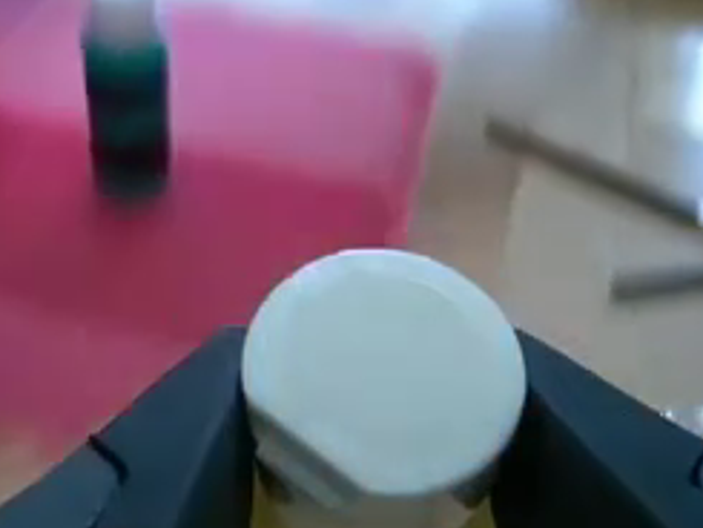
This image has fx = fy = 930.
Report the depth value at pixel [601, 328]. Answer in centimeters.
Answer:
Roughly 37 centimeters from the viewpoint.
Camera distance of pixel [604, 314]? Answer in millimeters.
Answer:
Depth: 380 millimeters.
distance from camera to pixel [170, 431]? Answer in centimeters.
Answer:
Somewhere near 8 centimeters.
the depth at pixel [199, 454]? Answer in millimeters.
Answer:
Looks like 73 millimeters.
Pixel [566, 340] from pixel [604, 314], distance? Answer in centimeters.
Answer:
roughly 2 centimeters
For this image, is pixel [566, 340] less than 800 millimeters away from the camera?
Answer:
Yes.
